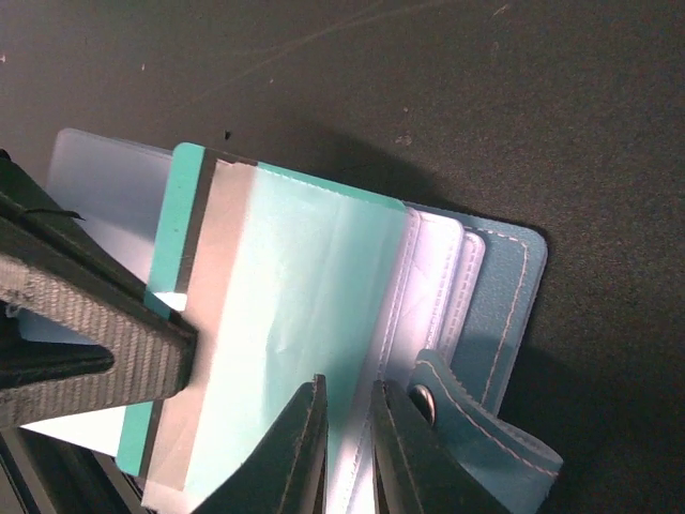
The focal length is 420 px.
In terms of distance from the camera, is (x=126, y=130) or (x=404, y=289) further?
(x=126, y=130)

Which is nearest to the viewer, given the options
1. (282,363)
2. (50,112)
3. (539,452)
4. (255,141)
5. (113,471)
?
(539,452)

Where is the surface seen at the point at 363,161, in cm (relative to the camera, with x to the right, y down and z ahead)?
(0.7, -2.7, 11.6)

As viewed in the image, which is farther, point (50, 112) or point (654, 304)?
point (50, 112)

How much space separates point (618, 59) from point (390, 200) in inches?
2.19

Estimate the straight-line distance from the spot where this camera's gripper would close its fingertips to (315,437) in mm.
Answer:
25

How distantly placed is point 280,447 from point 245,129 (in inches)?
4.29

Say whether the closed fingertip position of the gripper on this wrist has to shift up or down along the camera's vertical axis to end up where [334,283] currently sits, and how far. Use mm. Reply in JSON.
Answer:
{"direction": "up", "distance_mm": 27}

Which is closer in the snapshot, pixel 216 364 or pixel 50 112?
pixel 216 364

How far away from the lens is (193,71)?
160mm

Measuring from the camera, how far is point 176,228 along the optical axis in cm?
10.1

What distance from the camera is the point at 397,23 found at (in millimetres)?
116

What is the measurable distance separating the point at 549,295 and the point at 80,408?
0.349 feet

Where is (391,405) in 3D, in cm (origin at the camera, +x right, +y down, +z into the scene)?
(1.0, 2.7, 7.8)

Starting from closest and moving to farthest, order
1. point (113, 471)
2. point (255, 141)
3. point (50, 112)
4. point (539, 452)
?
point (539, 452)
point (255, 141)
point (113, 471)
point (50, 112)

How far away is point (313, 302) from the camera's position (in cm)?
9.9

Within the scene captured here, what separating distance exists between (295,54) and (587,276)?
10.6 centimetres

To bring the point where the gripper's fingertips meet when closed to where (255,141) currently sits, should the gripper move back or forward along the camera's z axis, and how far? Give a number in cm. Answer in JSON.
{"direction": "forward", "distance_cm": 4.3}

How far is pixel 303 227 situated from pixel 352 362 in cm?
3.3

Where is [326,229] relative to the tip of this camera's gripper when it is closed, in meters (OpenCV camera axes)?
(-0.005, -0.040, 0.002)

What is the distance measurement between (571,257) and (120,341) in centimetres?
9.9

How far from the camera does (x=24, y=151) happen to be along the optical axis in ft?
0.756

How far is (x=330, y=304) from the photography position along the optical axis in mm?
98

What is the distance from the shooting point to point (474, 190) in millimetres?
99

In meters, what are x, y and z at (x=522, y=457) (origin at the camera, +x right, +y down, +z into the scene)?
(0.035, 0.037, 0.078)

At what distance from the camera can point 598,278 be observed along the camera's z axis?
84 millimetres

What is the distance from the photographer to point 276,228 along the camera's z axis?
0.099 m
